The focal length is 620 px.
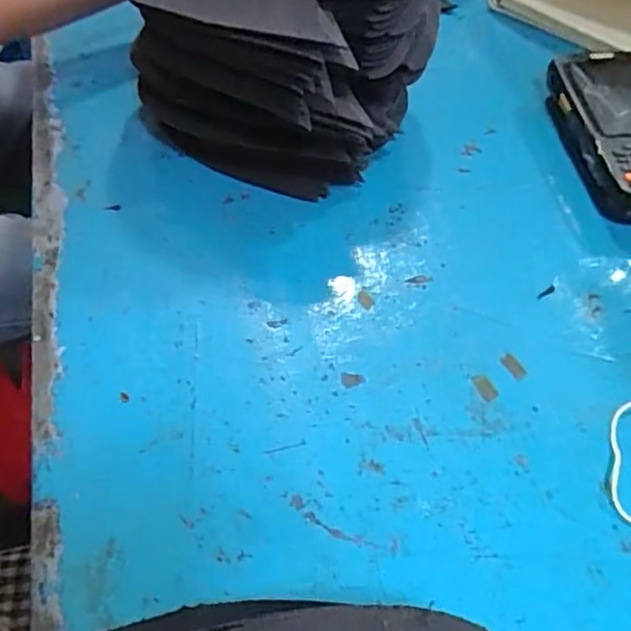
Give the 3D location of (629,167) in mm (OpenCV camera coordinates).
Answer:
(186, -90, 402)

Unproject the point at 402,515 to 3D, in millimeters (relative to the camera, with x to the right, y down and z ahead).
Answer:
(37, 88, 286)

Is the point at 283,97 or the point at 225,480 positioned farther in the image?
the point at 283,97

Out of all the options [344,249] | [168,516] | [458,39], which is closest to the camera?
[168,516]

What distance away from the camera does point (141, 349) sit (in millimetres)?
331

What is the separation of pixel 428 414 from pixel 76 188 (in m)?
0.271

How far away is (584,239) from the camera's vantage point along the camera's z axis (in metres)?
0.397

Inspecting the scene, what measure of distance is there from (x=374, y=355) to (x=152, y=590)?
0.518ft

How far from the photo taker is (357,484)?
29.3 cm

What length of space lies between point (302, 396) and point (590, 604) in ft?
0.481

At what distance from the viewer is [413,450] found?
1.005 feet

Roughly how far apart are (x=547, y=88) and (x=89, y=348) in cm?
37.9

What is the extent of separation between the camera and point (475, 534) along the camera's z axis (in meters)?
0.283

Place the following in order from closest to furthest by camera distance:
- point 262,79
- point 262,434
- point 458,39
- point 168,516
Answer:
point 168,516 → point 262,434 → point 262,79 → point 458,39

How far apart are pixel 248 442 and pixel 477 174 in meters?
0.247

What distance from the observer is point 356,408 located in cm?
31.7

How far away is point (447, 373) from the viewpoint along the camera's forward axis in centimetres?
33.3

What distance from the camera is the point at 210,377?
1.059ft

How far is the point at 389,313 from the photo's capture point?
356mm

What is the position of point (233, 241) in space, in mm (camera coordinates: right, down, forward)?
(-52, -46, 382)

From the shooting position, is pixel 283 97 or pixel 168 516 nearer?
pixel 168 516

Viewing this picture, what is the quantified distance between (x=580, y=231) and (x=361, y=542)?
0.239 m

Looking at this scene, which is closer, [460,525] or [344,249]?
[460,525]
